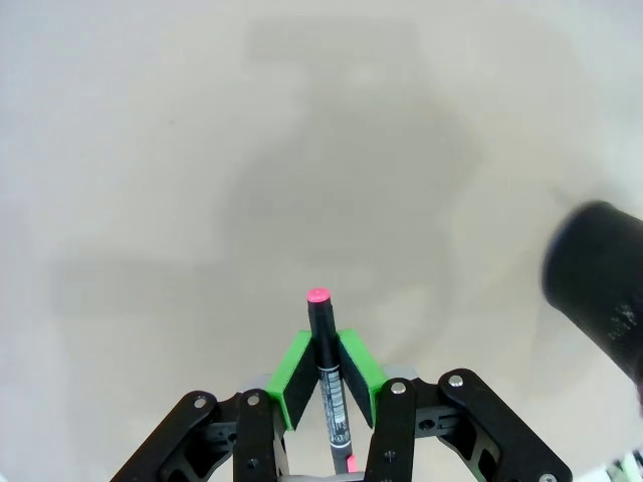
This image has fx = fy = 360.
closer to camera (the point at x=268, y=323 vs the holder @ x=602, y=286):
The holder @ x=602, y=286
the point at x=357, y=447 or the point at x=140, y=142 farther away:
The point at x=357, y=447
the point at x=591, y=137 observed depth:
170 millimeters
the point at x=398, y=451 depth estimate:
78 millimeters
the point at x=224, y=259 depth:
191 millimeters
